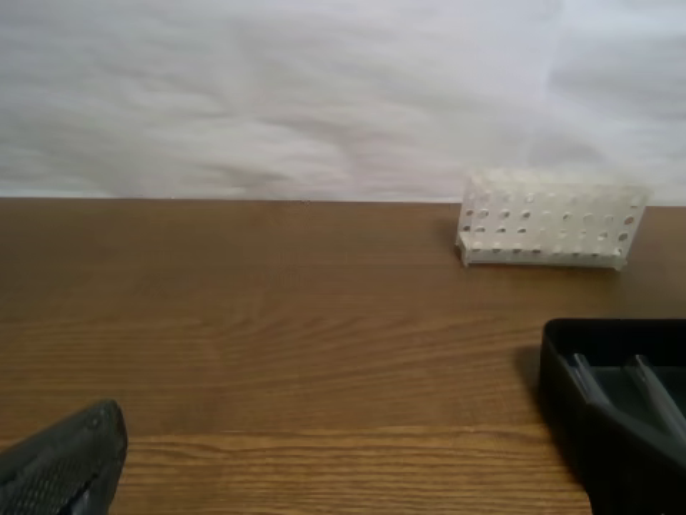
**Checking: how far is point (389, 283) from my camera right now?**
0.466 m

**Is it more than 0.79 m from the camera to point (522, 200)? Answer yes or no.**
no

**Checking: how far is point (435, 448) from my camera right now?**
0.297 m

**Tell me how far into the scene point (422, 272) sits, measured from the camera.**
0.484 m

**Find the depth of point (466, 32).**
0.540 m

